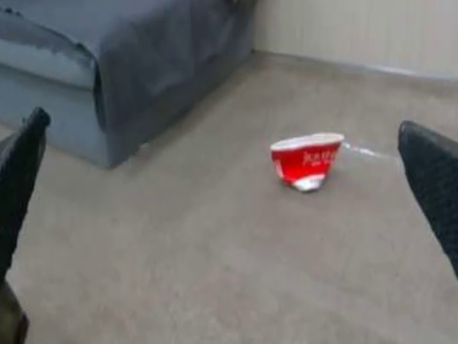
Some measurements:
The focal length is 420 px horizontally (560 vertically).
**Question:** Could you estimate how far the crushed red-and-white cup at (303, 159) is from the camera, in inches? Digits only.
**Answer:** 35.3

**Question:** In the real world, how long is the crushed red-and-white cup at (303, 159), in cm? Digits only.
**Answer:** 13.0

